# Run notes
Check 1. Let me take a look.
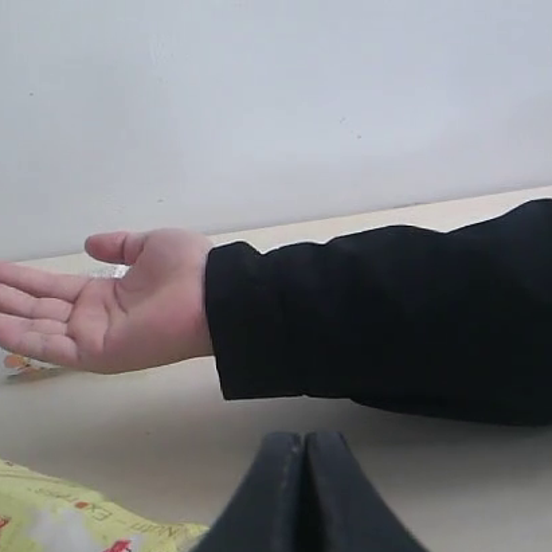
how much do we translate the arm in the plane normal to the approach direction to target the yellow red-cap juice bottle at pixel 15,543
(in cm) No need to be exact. 12 left, 13 down
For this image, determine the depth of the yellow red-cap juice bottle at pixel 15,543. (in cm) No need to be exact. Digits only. 29
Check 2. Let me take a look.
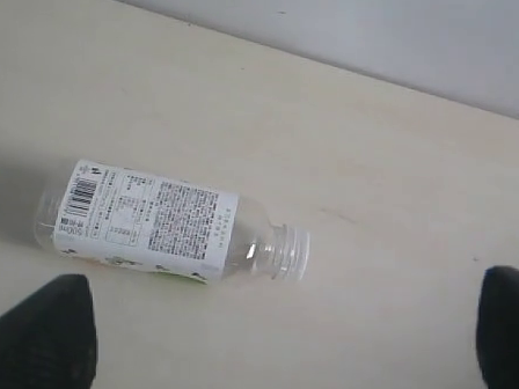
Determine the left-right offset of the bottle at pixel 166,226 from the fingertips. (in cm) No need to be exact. 7 left
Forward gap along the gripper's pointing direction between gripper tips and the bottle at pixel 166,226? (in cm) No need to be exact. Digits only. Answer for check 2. 23
